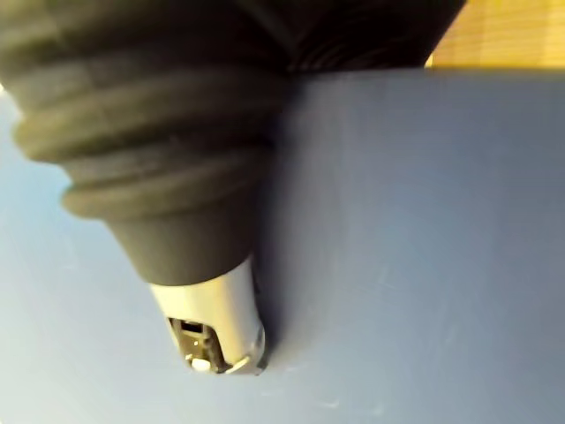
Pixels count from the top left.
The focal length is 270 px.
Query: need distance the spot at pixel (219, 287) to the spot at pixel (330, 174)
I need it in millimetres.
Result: 84 mm
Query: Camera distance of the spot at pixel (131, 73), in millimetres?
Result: 61 mm
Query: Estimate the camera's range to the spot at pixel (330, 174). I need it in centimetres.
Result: 13.8 cm
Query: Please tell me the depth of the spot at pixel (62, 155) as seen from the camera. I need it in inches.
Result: 2.7 in
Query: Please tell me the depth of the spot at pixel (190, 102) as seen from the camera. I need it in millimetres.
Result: 63 mm
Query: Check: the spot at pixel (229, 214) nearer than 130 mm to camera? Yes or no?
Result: yes
